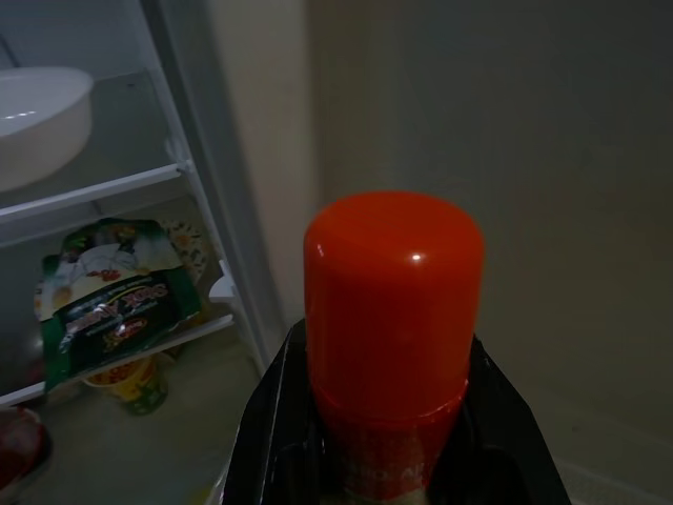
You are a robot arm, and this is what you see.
Which one is closer up, the red cap seen at <394, 304> or point <140, 296>? Answer: The red cap seen at <394, 304>
Which one is closer up, point <405, 199> or point <99, 238>? Answer: Point <405, 199>
Which one is closer up, point <365, 244> or point <122, 319>? Answer: Point <365, 244>
I want to know how far point <95, 349> is from the camera. Answer: Around 18.2 inches
